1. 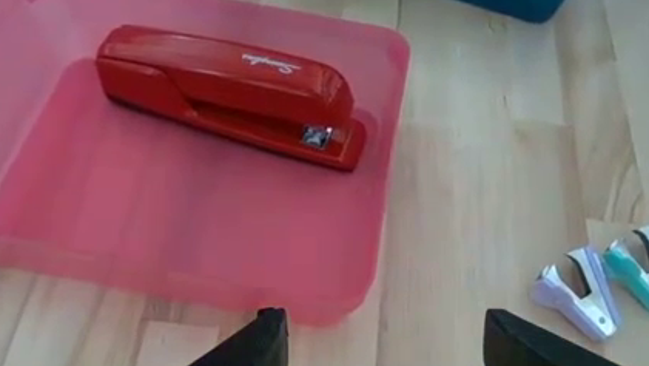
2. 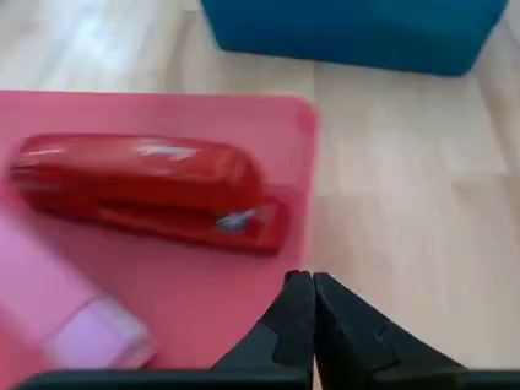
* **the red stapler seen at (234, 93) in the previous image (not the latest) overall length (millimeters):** 179
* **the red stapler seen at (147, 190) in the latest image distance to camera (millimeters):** 221
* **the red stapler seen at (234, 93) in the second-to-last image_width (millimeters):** 63
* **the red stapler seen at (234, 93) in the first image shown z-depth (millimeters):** 305
